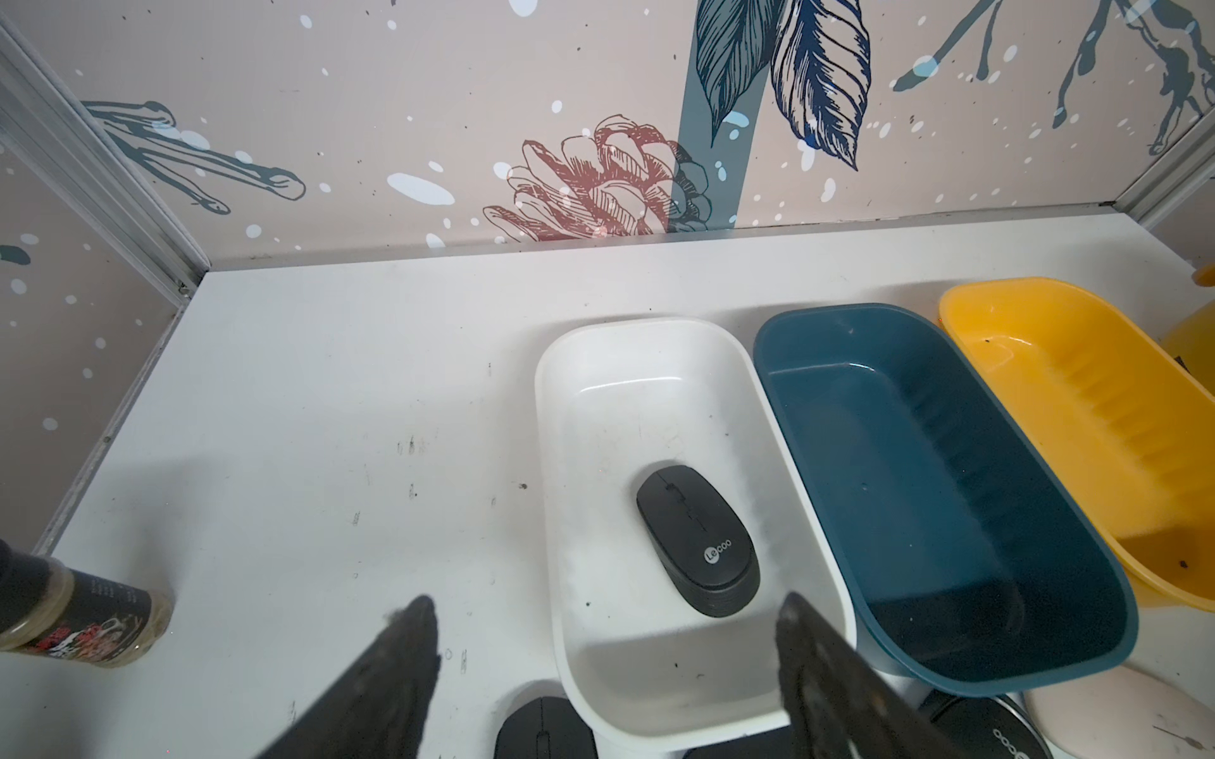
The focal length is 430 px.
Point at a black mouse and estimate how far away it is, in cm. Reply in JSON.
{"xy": [698, 533], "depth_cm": 28.2}
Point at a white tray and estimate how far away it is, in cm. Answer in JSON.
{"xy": [647, 391], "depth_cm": 37.6}
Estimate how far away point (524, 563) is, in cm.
29.7
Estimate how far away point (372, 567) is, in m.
0.295
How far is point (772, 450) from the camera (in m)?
0.290
